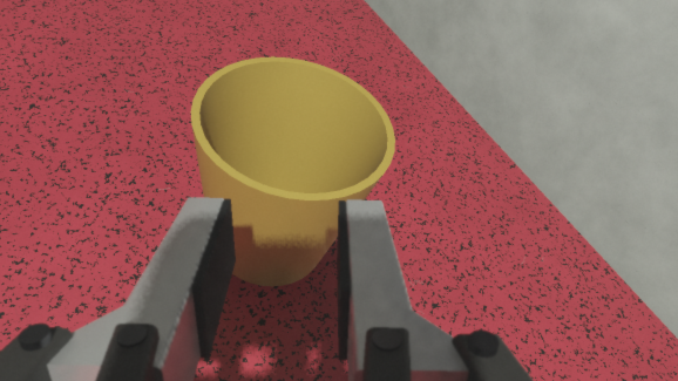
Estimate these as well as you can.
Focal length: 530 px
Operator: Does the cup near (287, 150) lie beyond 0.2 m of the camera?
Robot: Yes.
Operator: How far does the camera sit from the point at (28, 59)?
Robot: 0.290 m.
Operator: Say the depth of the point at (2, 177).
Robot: 0.238 m.
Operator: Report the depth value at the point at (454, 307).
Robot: 0.252 m.
